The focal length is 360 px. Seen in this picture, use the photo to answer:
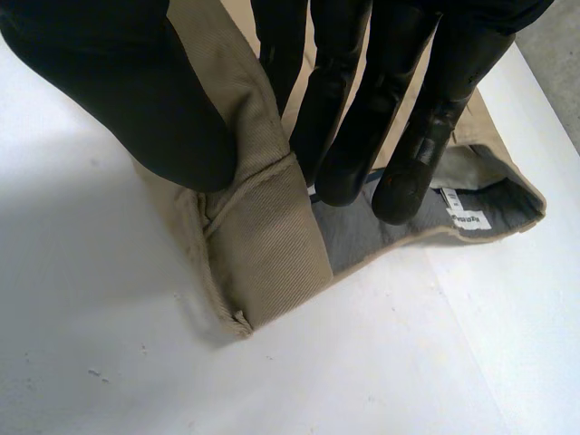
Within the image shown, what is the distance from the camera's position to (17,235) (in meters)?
0.118

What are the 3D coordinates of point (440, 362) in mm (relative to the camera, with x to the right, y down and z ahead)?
(92, 88, 211)

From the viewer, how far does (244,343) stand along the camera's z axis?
147mm

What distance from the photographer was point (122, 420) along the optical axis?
116 millimetres

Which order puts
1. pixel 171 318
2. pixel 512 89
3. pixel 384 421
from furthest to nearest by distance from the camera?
pixel 512 89 > pixel 384 421 > pixel 171 318

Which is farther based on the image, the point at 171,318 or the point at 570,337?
the point at 570,337

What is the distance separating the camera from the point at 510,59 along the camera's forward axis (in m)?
0.576

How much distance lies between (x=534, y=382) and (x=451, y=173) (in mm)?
166

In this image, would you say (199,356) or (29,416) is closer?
(29,416)

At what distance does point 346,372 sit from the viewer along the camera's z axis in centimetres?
17.0

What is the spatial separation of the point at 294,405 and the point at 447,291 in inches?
5.58

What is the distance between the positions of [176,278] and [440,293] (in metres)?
0.176

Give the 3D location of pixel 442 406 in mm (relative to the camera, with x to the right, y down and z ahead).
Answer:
(88, 108, 199)

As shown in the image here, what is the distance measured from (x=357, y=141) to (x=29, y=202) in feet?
0.380

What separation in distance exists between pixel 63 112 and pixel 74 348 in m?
0.090

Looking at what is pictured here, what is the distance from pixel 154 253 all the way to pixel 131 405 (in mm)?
53

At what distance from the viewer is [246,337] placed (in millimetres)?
141

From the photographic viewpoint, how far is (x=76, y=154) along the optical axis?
0.450 feet

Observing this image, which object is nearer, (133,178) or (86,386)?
(86,386)

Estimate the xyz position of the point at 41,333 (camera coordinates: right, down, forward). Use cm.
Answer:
(-7.8, 3.8, 11.3)

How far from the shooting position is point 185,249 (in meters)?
0.146

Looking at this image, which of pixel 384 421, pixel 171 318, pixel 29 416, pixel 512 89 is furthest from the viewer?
pixel 512 89

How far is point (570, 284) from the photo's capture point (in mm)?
365
